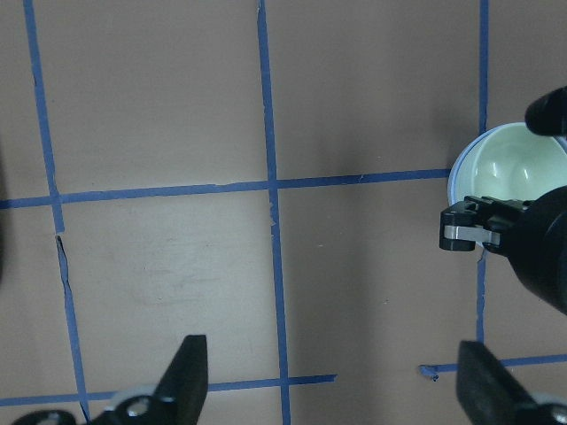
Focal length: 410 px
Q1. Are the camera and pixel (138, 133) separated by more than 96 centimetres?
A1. no

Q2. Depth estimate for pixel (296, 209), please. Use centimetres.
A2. 47.0 centimetres

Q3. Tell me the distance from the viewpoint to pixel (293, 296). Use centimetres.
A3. 48.6 centimetres

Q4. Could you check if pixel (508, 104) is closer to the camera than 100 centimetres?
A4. yes

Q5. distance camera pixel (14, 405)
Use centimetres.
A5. 49.6 centimetres

